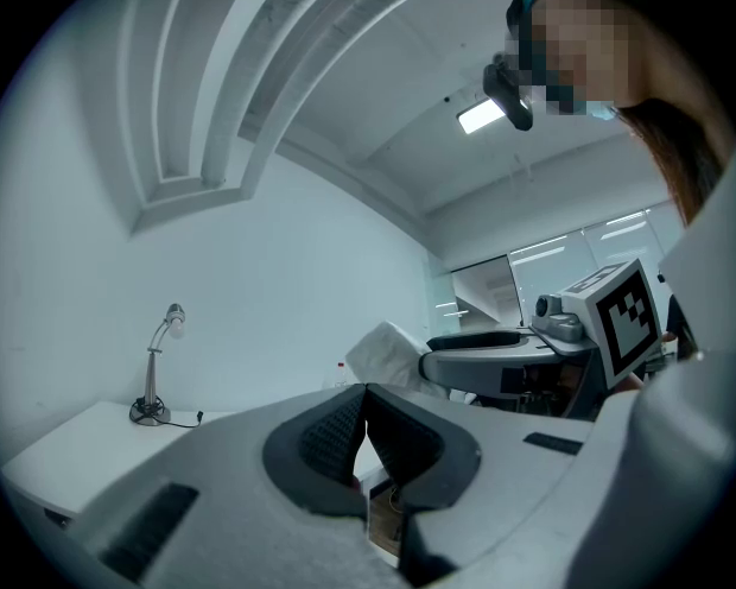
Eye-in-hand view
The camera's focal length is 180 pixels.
Question: Would the tissues at (387, 354) be more than 0.3m from the camera in this shot?
Answer: nope

Question: Which is more close to camera, the spot at pixel (280, 367) or the spot at pixel (454, 279)?
Answer: the spot at pixel (280, 367)

Question: How far away does the spot at pixel (528, 314) sit from the point where this was shot?
Answer: approximately 1.78m

Question: Distance, the tissues at (387, 354) to the spot at pixel (478, 339)?
Answer: approximately 0.10m

